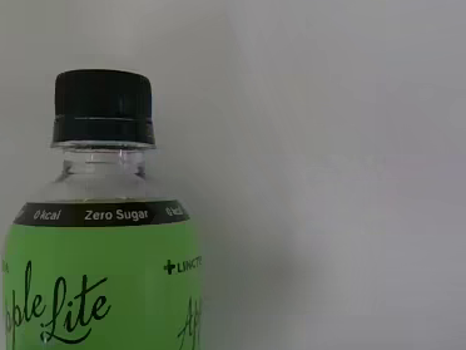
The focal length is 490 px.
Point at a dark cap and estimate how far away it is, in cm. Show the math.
Position in the image: (80, 104)
Edges: (56, 106), (151, 107)
Apparent size = sqrt((151 - 56)^2 + (107 - 106)^2) = 95 px
Real size ≈ 2.9 cm
Depth = focal length * real size / apparent size = 490 * 2.9 / 95 = 15.0 cm
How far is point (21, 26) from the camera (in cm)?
18.2
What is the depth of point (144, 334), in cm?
13.7
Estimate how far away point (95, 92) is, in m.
0.143
